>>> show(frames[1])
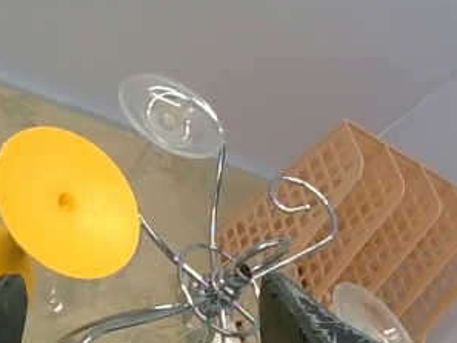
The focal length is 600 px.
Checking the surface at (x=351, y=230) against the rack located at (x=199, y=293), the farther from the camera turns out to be the surface at (x=351, y=230).
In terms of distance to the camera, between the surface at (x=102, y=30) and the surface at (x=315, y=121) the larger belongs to the surface at (x=315, y=121).
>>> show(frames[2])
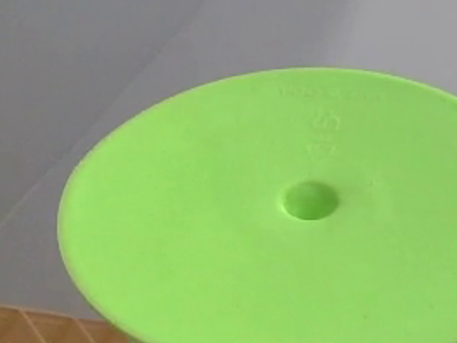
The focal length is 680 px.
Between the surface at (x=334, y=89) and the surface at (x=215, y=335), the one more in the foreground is the surface at (x=215, y=335).
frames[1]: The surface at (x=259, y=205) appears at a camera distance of 82.2 cm.
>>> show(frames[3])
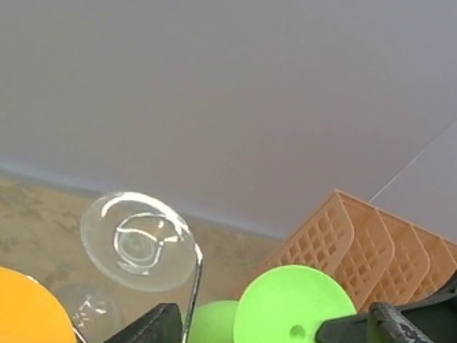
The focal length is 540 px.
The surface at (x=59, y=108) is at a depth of 75.6 cm.
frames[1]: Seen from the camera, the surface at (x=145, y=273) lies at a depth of 75.6 cm.
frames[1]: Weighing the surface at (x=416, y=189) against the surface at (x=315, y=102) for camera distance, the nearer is the surface at (x=416, y=189).
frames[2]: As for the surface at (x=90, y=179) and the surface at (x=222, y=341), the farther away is the surface at (x=90, y=179).
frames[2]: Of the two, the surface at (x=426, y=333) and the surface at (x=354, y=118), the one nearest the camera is the surface at (x=426, y=333).
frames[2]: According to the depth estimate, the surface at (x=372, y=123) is 11.7 cm from the camera.
